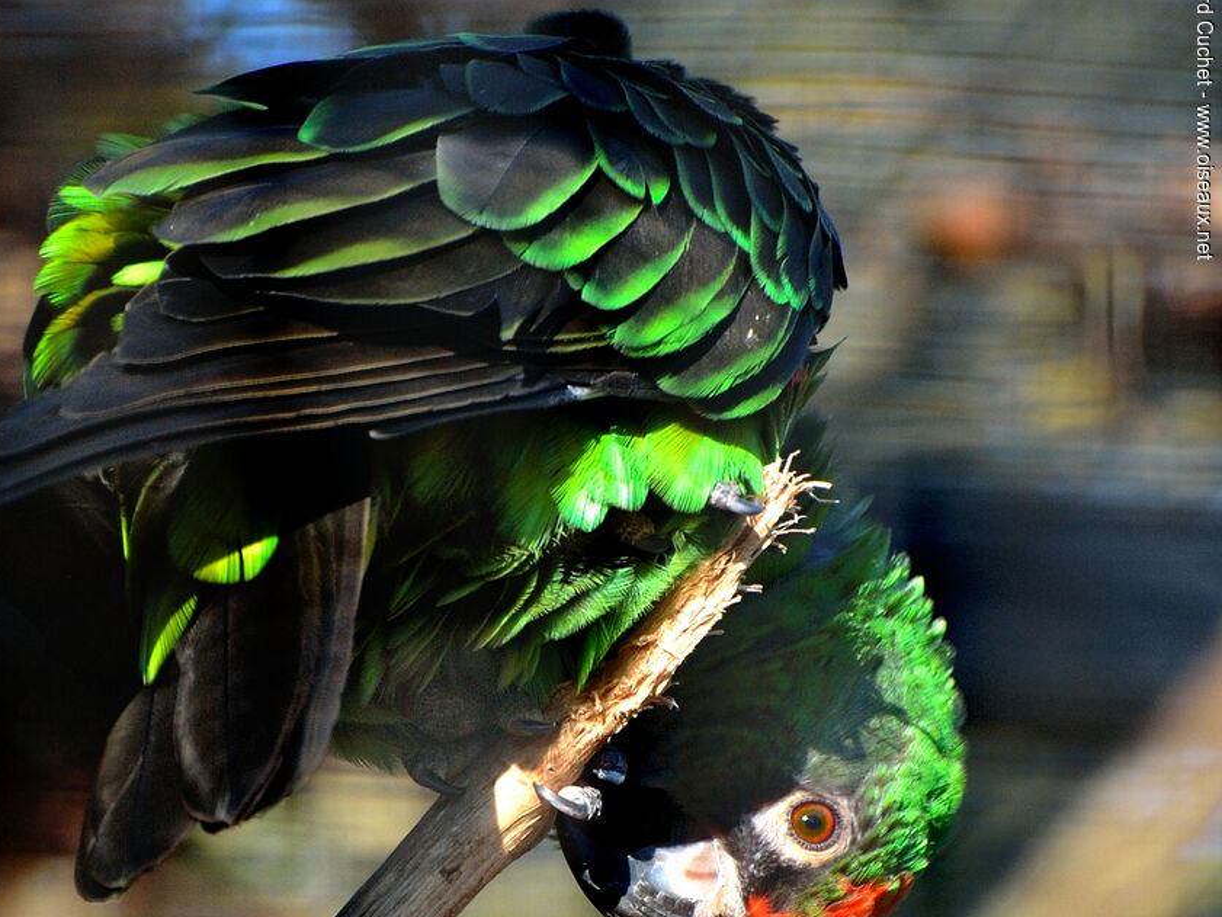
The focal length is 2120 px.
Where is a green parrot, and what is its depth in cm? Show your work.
Pixel: (404, 400)
Opposite edges: (77, 863), (731, 90)
Apparent size = √((731 - 77)² + (863 - 90)²) = 1013 px
Physical size ≈ 18.0 cm
Depth = focal length × physical size / apparent size = 2120 × 18.0 / 1013 = 37.7 cm
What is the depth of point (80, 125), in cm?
46.8
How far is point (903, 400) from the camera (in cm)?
51.5
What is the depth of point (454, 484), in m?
0.384
